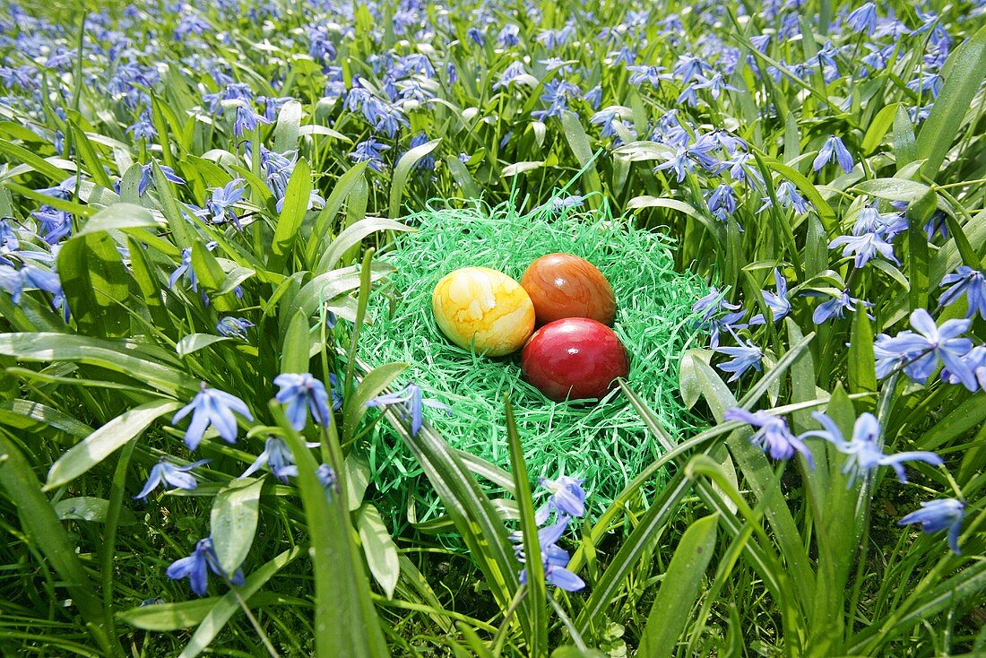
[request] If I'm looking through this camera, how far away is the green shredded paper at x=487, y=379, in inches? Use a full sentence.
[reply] The green shredded paper at x=487, y=379 lies at roughly 18.9 inches from the camera.
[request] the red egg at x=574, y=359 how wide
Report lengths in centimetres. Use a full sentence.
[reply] The red egg at x=574, y=359 has a width of 4.0 centimetres.
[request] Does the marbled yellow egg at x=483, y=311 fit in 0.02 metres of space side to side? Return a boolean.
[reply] false
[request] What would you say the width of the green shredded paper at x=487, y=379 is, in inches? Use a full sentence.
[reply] Measured across, the green shredded paper at x=487, y=379 comes to 6.7 inches.
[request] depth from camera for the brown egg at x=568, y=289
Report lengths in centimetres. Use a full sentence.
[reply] In camera coordinates, the brown egg at x=568, y=289 has a depth of 48.7 centimetres.
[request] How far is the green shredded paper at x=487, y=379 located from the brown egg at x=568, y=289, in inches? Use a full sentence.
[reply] distance from the green shredded paper at x=487, y=379 to the brown egg at x=568, y=289 is roughly 2.5 inches
